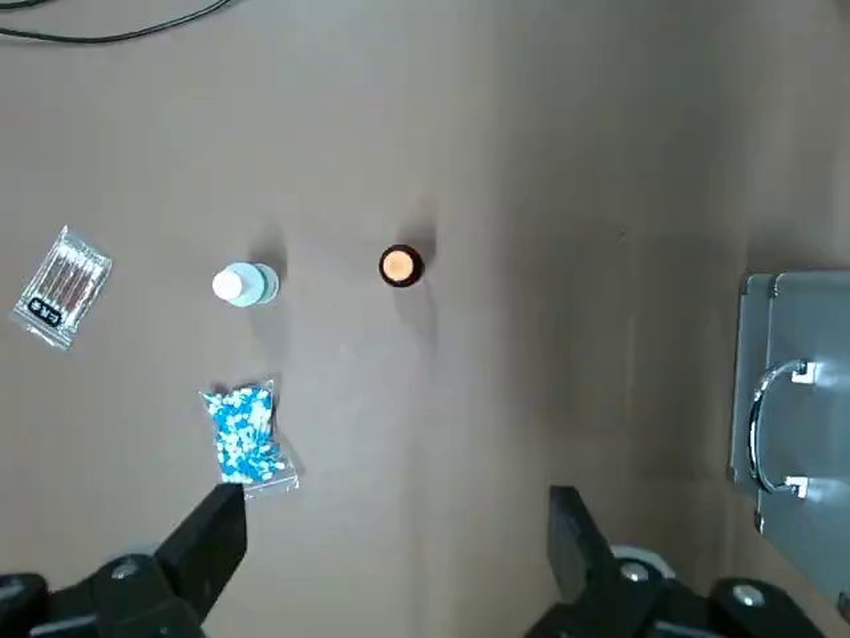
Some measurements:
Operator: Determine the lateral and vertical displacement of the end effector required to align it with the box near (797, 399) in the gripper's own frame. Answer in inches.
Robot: The gripper should go 12.5 in to the right and 1.8 in down.
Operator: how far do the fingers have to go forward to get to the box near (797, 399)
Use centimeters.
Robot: 27.9 cm along the approach axis.
